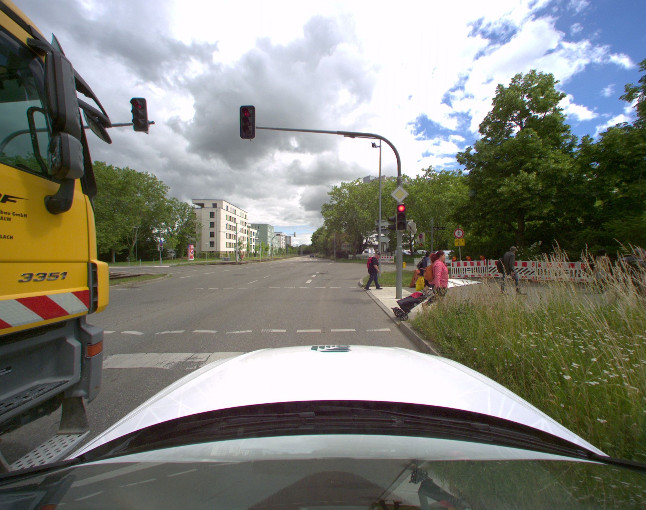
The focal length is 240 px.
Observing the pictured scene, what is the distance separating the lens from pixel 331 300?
800cm

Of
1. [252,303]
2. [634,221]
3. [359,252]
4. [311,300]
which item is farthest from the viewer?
[359,252]

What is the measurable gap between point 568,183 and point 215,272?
2490 centimetres

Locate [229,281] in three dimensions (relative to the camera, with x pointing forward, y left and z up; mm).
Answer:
(13939, 5644, -1579)

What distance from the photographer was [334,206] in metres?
45.9

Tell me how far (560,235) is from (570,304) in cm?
1527

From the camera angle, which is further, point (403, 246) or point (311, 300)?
point (403, 246)

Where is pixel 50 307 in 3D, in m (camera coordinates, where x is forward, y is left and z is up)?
(1.44, 1.65, -0.32)

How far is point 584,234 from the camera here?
12.9 m

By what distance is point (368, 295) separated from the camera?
28.5ft

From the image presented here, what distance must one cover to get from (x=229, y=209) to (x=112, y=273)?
8403 cm

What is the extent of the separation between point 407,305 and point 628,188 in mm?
13054

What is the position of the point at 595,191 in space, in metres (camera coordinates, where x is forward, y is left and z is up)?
(12.92, -14.33, 3.30)

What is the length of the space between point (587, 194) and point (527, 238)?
163 inches

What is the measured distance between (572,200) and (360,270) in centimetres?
1350

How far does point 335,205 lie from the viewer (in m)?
45.9

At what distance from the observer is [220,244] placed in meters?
72.1

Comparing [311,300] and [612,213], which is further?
[612,213]

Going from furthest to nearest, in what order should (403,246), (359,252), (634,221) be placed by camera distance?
(403,246) → (359,252) → (634,221)

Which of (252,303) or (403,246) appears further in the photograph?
(403,246)

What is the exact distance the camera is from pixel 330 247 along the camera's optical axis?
6295cm

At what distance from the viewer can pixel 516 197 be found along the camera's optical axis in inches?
483

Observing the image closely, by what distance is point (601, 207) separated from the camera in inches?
464
